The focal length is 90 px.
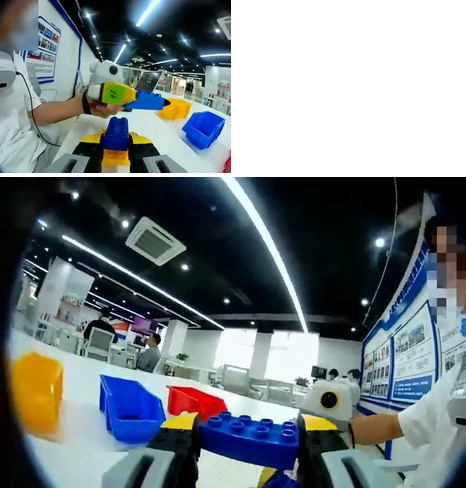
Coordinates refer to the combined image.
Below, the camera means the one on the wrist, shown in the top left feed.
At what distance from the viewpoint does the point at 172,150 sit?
0.141 metres

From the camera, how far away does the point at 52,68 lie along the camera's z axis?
5.244 ft

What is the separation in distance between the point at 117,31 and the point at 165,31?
1.780 metres

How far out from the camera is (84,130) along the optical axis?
0.216 meters

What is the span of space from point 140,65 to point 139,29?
2994 millimetres

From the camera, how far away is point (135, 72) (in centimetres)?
530.4

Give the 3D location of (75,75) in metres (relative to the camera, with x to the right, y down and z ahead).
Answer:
(-1.493, -0.441, 3.058)

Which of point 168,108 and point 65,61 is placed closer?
point 168,108

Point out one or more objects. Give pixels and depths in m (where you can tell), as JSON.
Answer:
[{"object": "white counter", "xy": [164, 134], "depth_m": 0.217}, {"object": "yellow block", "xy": [114, 153]}, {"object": "small blue block", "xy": [117, 134], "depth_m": 0.101}]

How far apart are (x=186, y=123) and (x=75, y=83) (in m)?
3.372

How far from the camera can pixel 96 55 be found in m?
5.517

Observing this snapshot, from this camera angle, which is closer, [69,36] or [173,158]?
[173,158]

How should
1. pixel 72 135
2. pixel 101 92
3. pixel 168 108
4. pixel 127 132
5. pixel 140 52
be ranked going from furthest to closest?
pixel 140 52, pixel 168 108, pixel 72 135, pixel 101 92, pixel 127 132

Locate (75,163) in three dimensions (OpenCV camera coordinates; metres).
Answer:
(-0.031, 0.057, 0.043)

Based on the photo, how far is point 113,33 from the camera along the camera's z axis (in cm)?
315.9

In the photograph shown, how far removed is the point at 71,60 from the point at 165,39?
11.440 ft

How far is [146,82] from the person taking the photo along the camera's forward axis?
0.770 m

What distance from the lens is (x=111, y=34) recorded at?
328.4cm
